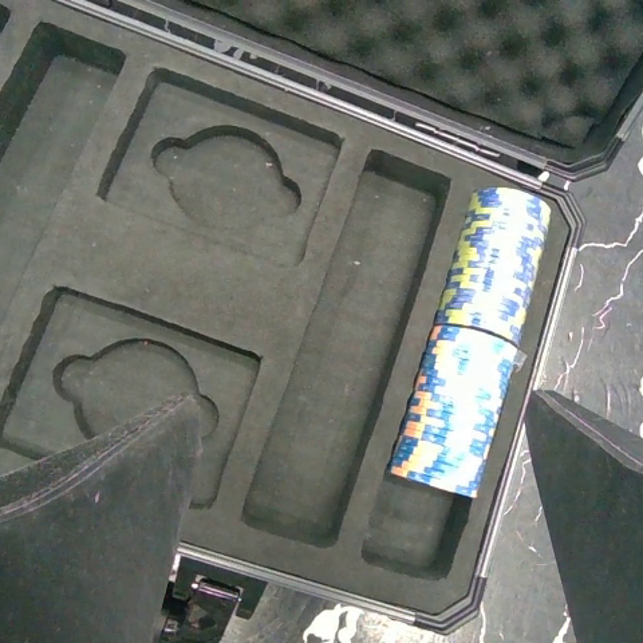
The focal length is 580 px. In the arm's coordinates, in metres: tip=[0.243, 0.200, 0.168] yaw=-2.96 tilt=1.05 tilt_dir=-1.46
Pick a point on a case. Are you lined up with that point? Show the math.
Case: at (135, 190)
Going straight down, the gripper lands at: (331, 413)
Gap right in the image ≈ -0.088 m
Gap up in the image ≈ 0.097 m
Image right, in the arm's axes = (cos(yaw), sin(yaw)) = (cos(-2.96), sin(-2.96)) = (-0.984, -0.181)
Image up, in the arm's axes = (-sin(yaw), cos(yaw)) = (0.181, -0.984)
Move = gap right × image right + gap up × image up = -0.088 × (-0.984, -0.181) + 0.097 × (0.181, -0.984) = (0.104, -0.080) m
New position = tip + move = (0.243, 0.200) + (0.104, -0.080) = (0.347, 0.120) m
Length of the move = √(0.104² + (-0.080)²) = 0.131 m
Lined up (within 0.02 m)? 0.131 ≥ 0.02, so no
